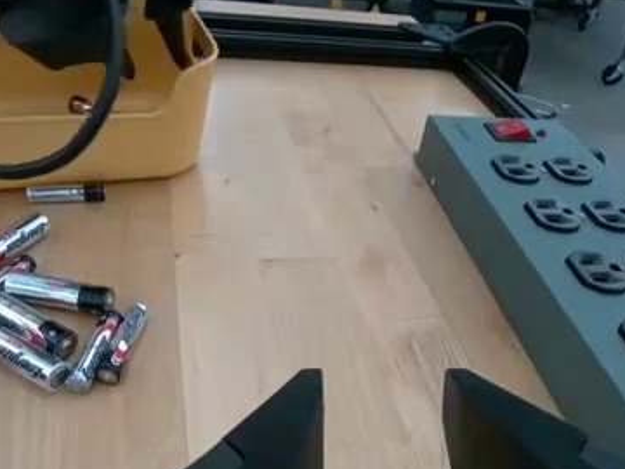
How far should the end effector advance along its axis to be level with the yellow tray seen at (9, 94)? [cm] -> 33.4 cm
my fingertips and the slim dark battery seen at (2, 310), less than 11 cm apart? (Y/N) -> N
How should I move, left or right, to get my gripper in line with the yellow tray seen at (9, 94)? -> left
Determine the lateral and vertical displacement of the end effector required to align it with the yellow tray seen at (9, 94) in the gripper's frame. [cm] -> left by 24.6 cm and up by 5.0 cm
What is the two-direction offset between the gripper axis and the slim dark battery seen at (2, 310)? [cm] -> left by 15.9 cm and down by 3.8 cm
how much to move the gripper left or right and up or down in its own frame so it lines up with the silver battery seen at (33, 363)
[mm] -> left by 135 mm and down by 52 mm
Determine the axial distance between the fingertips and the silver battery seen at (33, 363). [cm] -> 11.2 cm
